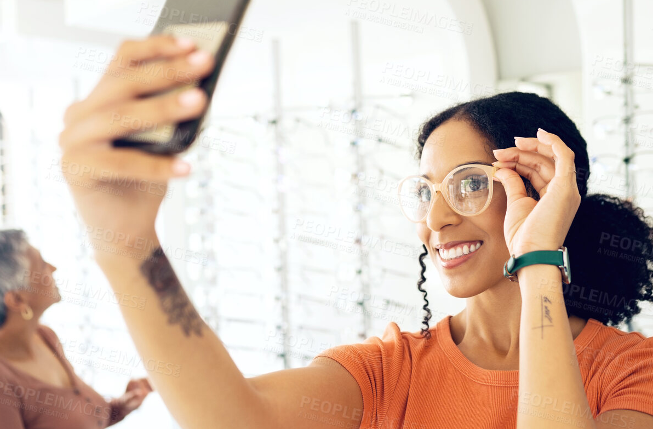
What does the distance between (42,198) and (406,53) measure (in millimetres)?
2395

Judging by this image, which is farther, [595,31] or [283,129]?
[283,129]

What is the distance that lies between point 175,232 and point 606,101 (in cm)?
245

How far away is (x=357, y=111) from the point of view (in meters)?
2.69

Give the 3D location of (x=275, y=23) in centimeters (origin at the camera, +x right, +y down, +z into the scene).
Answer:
(-21, -80, 297)

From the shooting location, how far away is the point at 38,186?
4140 millimetres

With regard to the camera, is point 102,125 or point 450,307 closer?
point 102,125

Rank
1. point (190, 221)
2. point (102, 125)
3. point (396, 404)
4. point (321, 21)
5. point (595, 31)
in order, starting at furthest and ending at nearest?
point (190, 221), point (321, 21), point (595, 31), point (396, 404), point (102, 125)

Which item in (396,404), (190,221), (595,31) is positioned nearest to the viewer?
(396,404)

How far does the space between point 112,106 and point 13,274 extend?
1945mm

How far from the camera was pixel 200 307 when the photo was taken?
11.9ft

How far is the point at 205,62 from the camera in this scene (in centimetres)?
58

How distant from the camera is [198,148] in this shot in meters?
3.44

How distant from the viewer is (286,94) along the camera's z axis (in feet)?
12.2

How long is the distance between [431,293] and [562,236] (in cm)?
202

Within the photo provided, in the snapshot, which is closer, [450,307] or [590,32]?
[590,32]

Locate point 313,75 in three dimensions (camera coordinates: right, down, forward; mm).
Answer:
(-63, -702, 3559)

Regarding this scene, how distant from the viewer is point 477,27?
298 cm

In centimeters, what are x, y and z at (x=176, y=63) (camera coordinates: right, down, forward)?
(-12, -13, 59)

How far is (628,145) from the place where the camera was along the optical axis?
7.23 ft

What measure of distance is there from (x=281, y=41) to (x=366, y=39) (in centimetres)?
53

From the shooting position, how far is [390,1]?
9.14ft

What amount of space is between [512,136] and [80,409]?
1.82m
